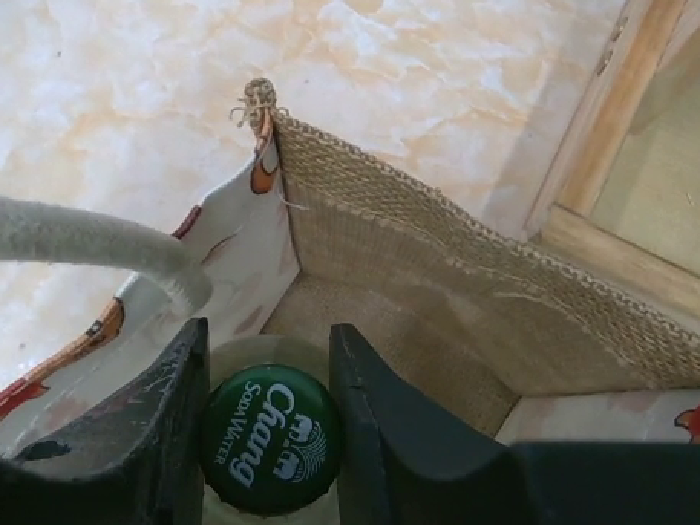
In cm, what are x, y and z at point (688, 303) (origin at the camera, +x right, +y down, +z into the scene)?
(13.2, 1.6, 24.6)

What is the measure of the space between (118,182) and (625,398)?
0.791 feet

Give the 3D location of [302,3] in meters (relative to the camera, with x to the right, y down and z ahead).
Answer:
(-0.027, -0.145, 0.331)

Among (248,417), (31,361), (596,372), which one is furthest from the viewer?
(31,361)

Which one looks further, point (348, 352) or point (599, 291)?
point (599, 291)

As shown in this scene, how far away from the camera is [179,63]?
31.6 cm

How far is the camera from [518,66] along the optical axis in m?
0.33

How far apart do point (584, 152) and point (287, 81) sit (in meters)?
0.15

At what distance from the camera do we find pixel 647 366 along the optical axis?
16.5 cm

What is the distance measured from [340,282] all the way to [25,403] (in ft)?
0.51

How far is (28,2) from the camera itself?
0.32 metres

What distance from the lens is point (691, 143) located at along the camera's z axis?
0.32m

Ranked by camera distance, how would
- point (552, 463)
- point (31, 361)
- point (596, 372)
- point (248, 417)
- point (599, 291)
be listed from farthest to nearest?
point (31, 361) → point (596, 372) → point (599, 291) → point (248, 417) → point (552, 463)

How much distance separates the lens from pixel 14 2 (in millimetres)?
319

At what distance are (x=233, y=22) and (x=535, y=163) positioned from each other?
17.9 cm

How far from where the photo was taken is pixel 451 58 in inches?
12.92

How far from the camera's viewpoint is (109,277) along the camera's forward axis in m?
0.28

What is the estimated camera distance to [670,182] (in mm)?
311

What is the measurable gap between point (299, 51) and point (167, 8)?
0.08 m

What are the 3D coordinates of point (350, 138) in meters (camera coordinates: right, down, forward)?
(0.000, -0.064, 0.311)

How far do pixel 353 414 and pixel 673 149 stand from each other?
0.29 metres

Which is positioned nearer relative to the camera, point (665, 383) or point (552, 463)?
point (552, 463)

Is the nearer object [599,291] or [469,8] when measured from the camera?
[599,291]
